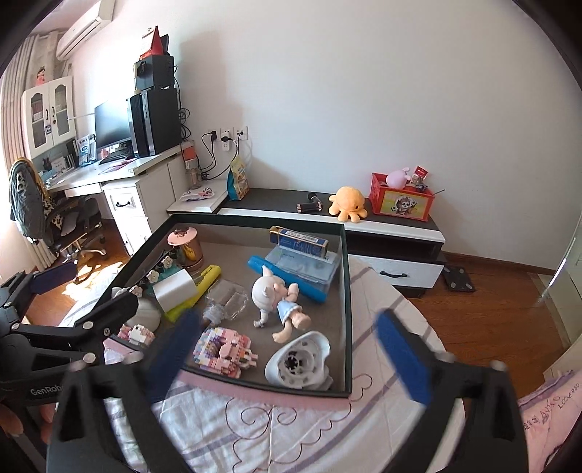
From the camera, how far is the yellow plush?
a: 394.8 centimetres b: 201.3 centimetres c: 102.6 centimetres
c: 102.6 centimetres
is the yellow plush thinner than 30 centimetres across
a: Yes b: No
a: Yes
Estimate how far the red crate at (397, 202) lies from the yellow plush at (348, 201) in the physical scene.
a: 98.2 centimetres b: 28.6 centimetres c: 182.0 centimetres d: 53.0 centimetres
b: 28.6 centimetres
